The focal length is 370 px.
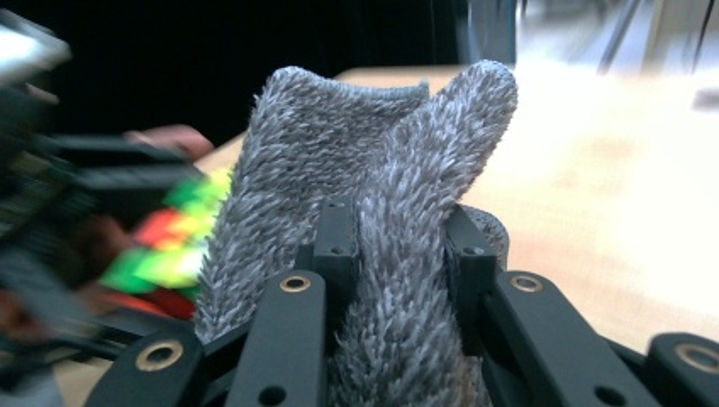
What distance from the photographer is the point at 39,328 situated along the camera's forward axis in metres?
0.12

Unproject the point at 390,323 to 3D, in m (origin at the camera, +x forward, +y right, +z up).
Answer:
(0.072, 0.006, -0.023)

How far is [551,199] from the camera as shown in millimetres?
317

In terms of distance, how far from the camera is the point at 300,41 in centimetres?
133.0

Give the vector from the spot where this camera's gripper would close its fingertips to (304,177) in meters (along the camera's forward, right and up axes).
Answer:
(0.005, -0.026, 0.015)

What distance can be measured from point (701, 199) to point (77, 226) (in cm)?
40.2

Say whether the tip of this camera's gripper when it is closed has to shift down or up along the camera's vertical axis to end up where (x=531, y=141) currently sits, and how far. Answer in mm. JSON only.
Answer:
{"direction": "up", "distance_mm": 75}

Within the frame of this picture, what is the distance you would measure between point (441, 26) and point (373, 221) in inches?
58.11

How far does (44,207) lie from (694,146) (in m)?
0.48

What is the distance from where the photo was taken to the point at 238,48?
43.95 inches

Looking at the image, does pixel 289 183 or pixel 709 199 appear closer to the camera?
pixel 289 183

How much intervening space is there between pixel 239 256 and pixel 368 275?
0.127 ft

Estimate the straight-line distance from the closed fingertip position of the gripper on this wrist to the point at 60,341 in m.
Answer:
0.11

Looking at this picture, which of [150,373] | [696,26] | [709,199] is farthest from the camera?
[696,26]

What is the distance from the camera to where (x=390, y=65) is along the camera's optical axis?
147.5 cm

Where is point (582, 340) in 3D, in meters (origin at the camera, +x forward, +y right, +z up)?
(0.055, 0.034, -0.021)

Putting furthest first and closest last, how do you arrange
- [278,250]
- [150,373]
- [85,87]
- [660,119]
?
1. [85,87]
2. [660,119]
3. [278,250]
4. [150,373]

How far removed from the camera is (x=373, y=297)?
0.07 metres

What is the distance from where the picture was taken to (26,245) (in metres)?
0.14

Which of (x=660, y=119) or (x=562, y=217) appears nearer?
(x=562, y=217)

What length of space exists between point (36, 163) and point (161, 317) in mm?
84

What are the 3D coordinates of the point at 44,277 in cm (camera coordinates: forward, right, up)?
(13.1, -11.3, -2.7)

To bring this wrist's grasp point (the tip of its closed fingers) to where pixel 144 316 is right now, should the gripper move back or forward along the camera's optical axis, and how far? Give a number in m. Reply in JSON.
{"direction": "forward", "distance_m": 0.020}

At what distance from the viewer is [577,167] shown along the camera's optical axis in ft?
1.15

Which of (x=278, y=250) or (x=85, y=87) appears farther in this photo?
(x=85, y=87)

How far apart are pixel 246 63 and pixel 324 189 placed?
117.0cm

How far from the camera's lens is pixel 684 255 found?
0.794ft
